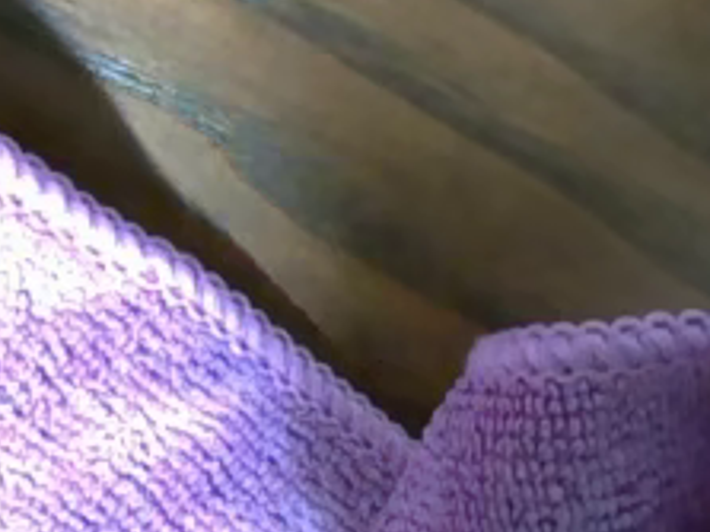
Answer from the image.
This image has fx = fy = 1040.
Input: I want to know how far pixel x=1, y=434 is from the camera.
Output: 110 mm
Input: Report the depth value at pixel x=358, y=250.
Output: 115 mm
Input: Is pixel x=122, y=492 out past 140 mm from the camera?
Output: no
Input: please estimate depth for pixel x=87, y=304
Output: 107 mm
Input: Can you tell how far pixel x=198, y=4 is from the camera?
Output: 109 mm
Input: How far away does pixel x=234, y=55 sit from the point where this was shot?
Output: 110 mm
Input: Find the distance between pixel x=183, y=444 and the camera.
Output: 111 mm
